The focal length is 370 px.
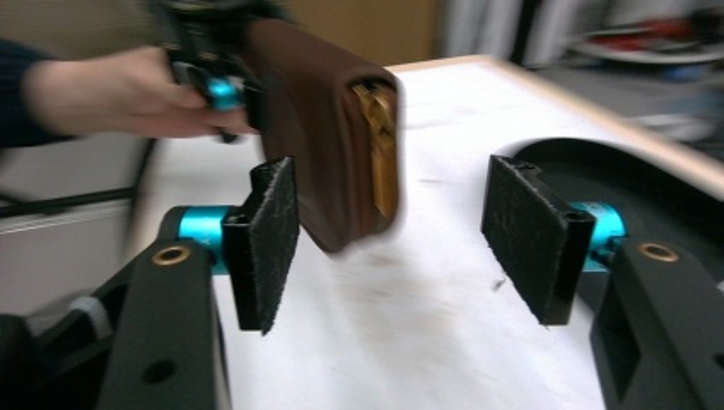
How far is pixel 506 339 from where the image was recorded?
8.98 inches

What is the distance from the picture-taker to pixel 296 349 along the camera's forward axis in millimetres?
228

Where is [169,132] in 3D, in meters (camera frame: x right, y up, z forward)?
(-0.161, 0.060, 0.309)

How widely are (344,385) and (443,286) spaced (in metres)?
0.097

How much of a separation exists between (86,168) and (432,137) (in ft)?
6.050

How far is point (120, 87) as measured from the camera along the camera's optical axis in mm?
272

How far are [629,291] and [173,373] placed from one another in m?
0.075

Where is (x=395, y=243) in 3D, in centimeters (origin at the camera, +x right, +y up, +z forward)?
(2.7, -3.1, 29.8)

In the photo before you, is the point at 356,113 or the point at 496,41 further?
the point at 496,41

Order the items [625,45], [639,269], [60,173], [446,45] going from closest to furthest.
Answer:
[639,269]
[60,173]
[446,45]
[625,45]

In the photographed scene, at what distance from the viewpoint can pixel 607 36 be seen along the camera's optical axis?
7.683 feet

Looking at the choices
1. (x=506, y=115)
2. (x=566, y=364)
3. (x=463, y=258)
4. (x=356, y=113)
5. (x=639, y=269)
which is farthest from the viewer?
(x=506, y=115)

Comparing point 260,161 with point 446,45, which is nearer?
point 260,161

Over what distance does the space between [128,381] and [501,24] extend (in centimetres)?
154.3

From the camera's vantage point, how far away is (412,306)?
0.820 ft

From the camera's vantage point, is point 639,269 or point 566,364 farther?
point 566,364

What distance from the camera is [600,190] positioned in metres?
0.344

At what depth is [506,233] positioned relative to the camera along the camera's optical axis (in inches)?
4.01

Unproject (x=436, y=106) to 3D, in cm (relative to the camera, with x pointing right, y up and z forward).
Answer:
(10.1, 13.3, 50.5)

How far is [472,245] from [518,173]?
0.678 ft

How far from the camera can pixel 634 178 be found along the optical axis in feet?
1.119

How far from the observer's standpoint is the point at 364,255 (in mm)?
288

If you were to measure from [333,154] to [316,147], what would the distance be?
1.2 centimetres
